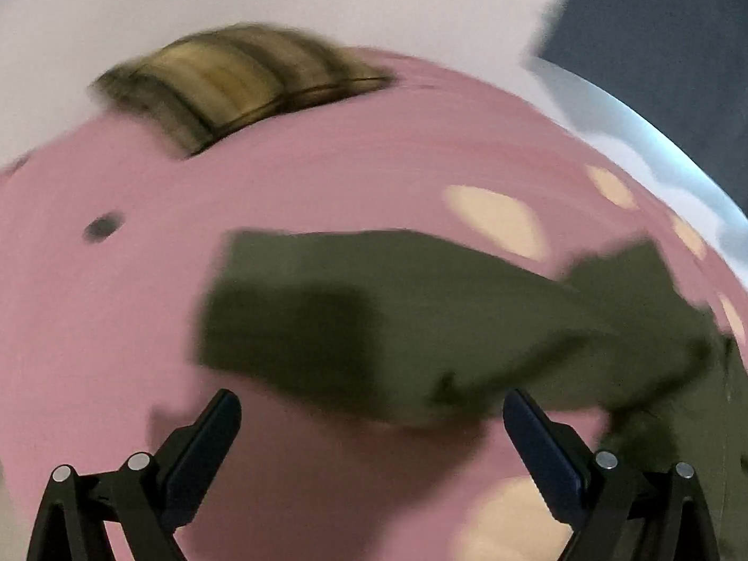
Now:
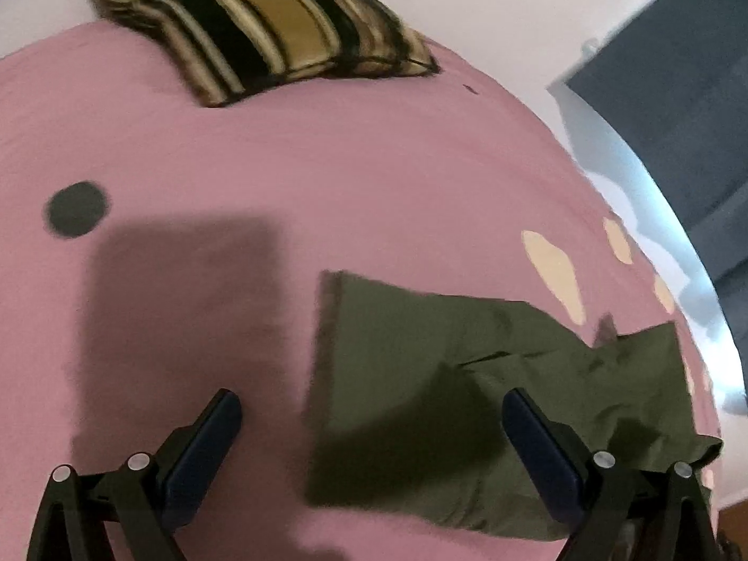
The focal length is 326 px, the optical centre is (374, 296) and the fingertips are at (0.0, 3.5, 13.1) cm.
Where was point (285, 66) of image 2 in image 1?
[239, 113]
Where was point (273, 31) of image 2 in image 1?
[226, 89]
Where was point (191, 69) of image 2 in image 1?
[172, 132]
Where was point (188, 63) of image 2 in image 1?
[170, 129]
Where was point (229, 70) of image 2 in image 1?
[200, 126]
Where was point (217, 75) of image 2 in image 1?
[192, 132]
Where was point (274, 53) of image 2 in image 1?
[230, 106]
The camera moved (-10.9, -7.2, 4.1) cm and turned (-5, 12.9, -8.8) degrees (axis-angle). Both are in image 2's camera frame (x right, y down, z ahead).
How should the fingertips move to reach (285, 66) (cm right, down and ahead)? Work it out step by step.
Same point in image 1: (239, 113)
Lens distortion: too large to triangulate
Depth ≈ 19.7 cm
Right of the camera ≈ -6.8 cm
Down from the camera ≈ -17.6 cm
From the fingertips = (right, down, depth) - fingertips = (-6.8, -17.6, 19.7) - (0.0, 3.5, 13.1) = (-6.8, -21.1, 6.6) cm
Between the fingers? no
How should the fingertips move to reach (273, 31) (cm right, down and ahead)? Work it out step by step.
Same point in image 1: (226, 89)
Lens distortion: too large to triangulate
Depth ≈ 18.1 cm
Right of the camera ≈ -7.9 cm
Down from the camera ≈ -20.7 cm
From the fingertips = (right, down, depth) - fingertips = (-7.9, -20.7, 18.1) - (0.0, 3.5, 13.1) = (-7.9, -24.2, 5.0) cm
Between the fingers? no
